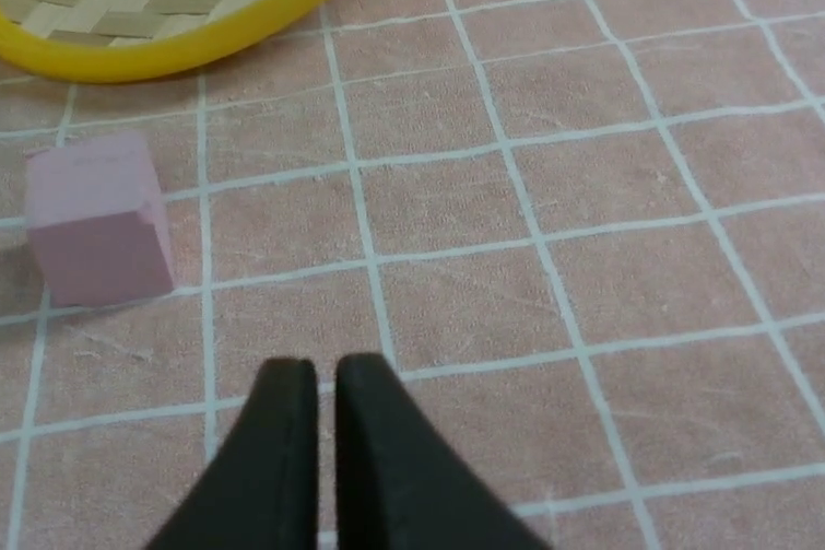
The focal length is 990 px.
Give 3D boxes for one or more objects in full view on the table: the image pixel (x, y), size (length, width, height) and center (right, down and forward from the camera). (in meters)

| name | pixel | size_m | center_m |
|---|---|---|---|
| pink cube | [96, 223] | [0.036, 0.032, 0.035] | [-0.087, -0.013, 0.273] |

